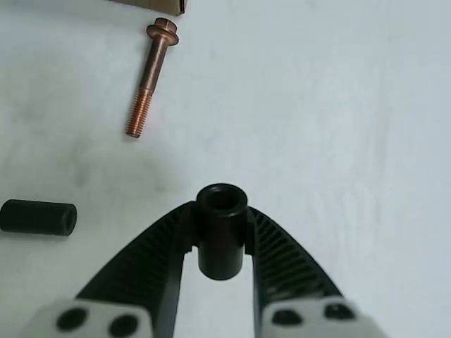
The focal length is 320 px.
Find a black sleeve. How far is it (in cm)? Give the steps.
Pixel: (37, 217)
Endpoints: (37, 234), (39, 201)
Span in pixels = √((39 − 37)² + (234 − 201)²) = 33 px
Real span ≈ 1.8 cm
Distance from the camera = focal length × real span / span in pixels = 320 × 1.8 / 33 = 17.5 cm
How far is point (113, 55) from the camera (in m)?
0.211
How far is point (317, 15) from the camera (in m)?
0.229
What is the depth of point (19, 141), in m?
0.195
